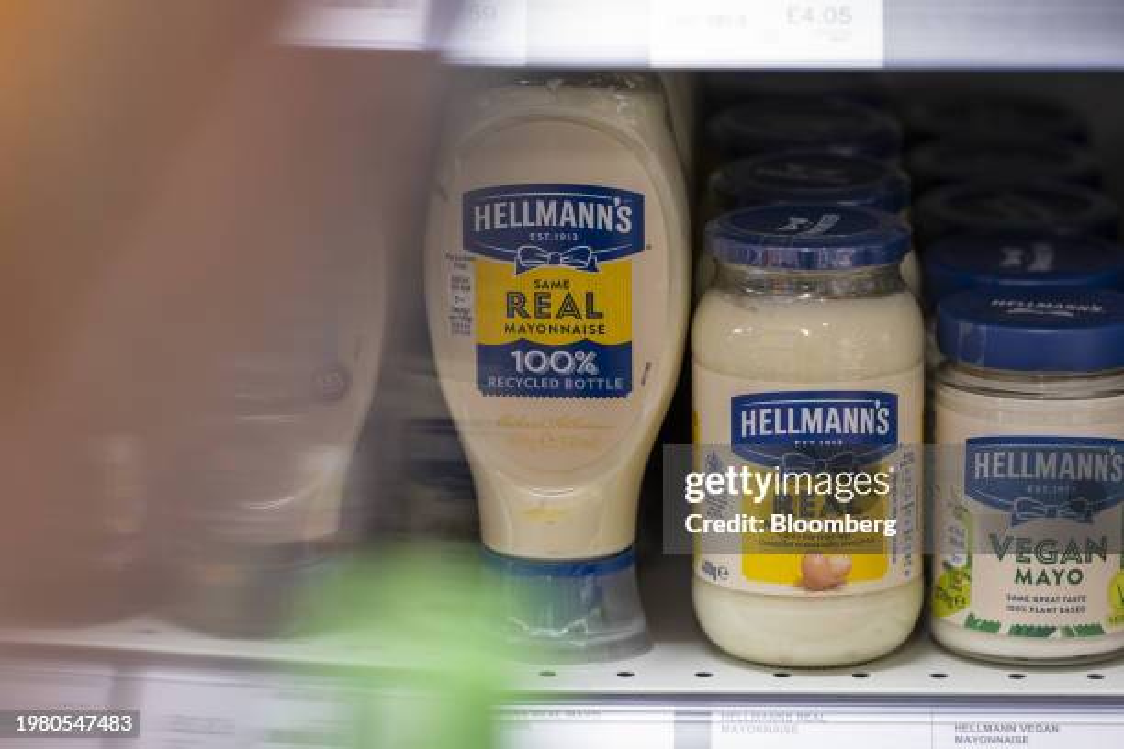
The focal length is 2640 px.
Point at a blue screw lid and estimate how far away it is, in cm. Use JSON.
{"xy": [809, 237], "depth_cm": 82.5}
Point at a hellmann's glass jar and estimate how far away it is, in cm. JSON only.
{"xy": [810, 417], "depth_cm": 81.8}
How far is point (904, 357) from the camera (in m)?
0.828
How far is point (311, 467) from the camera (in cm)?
82.3
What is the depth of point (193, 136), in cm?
61.8
